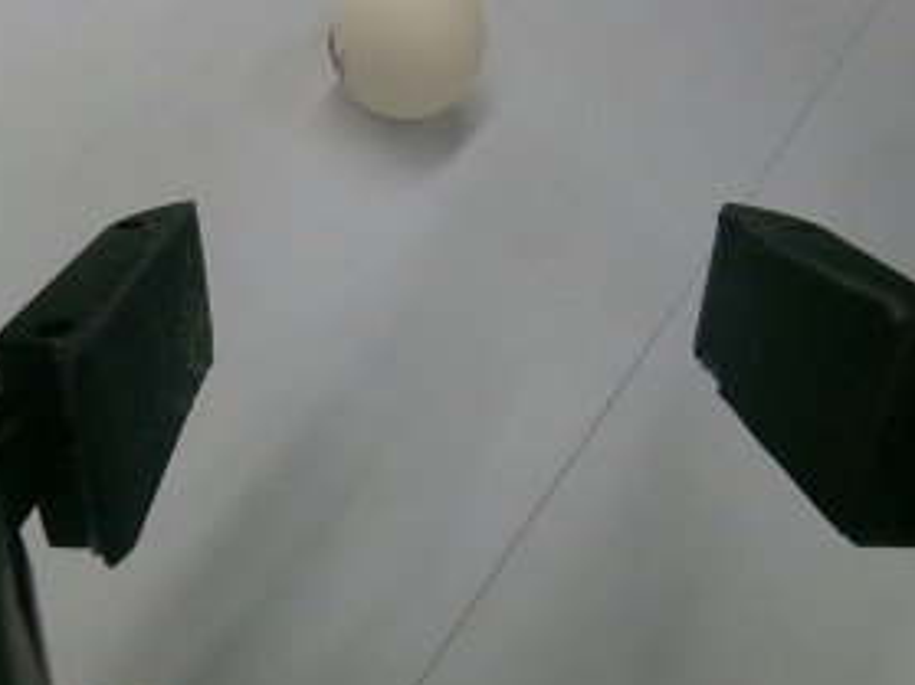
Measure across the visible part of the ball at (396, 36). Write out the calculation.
Real size ≈ 3.8 cm
Opposite edges: (329, 36), (487, 36)
Apparent size = 487 - 329 = 158 px
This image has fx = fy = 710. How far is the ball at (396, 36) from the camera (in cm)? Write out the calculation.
Depth = focal length × real size / apparent size = 710 × 3.8 / 158 = 17.1 cm
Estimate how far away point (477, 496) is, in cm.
15.0
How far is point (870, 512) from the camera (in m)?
0.08
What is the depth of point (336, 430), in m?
0.15
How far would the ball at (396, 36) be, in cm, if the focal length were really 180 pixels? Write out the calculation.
Depth = focal length × real size / apparent size = 180 × 3.8 / 158 = 4.3 cm
